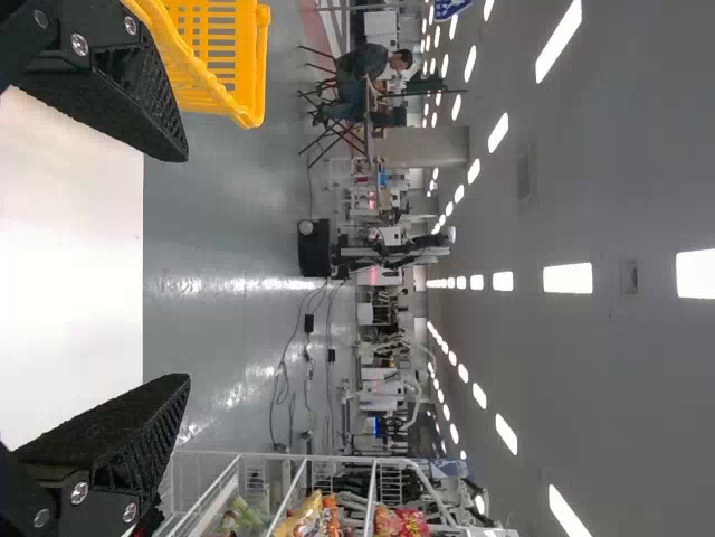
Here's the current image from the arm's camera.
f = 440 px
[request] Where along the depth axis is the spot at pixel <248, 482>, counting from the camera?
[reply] 2913 mm
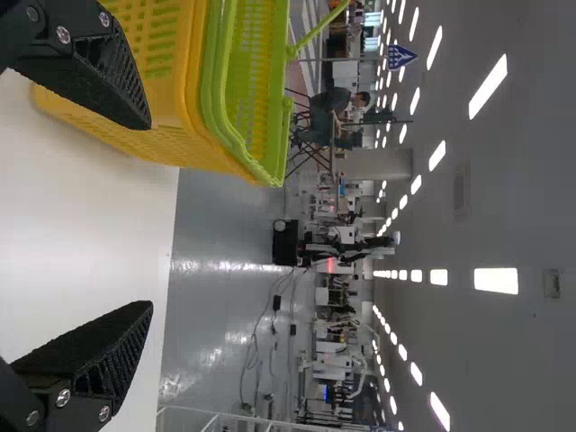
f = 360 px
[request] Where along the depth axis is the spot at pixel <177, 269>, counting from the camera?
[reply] 2106 mm
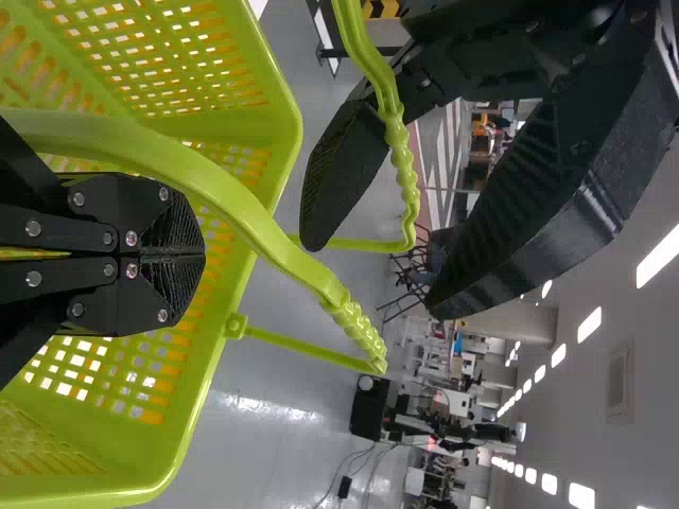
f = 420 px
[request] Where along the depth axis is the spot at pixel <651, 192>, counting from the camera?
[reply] 4562 mm
